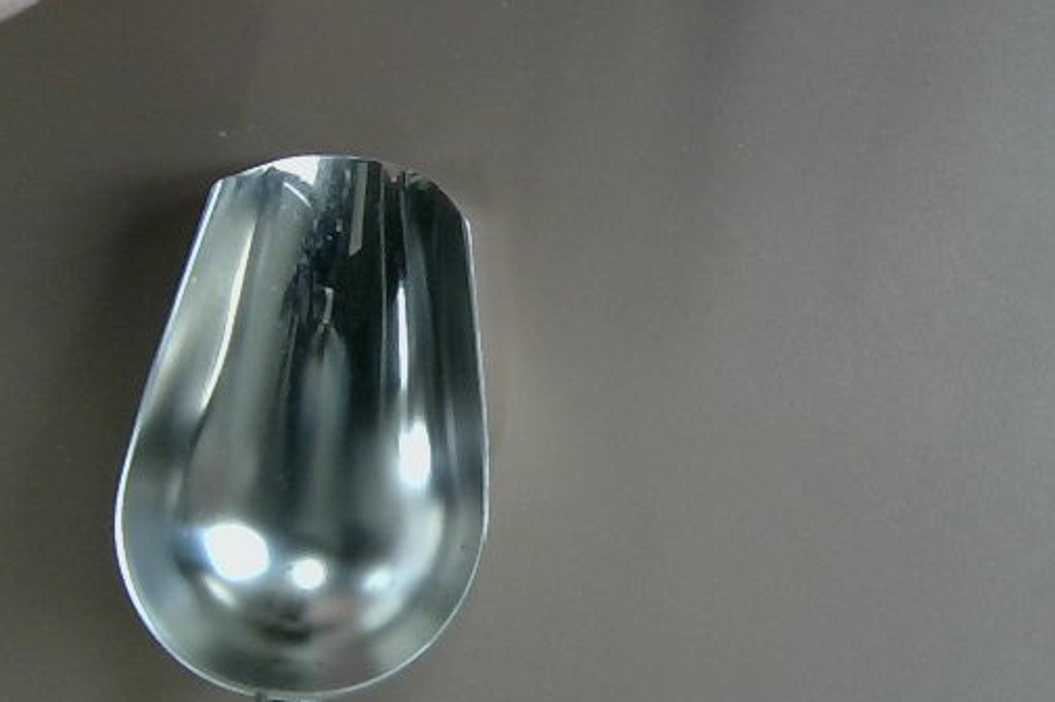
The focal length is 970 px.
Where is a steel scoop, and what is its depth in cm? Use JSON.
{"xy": [303, 466], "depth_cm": 27.2}
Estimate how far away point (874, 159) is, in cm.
29.1
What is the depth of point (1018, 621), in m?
0.322
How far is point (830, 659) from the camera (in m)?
0.321
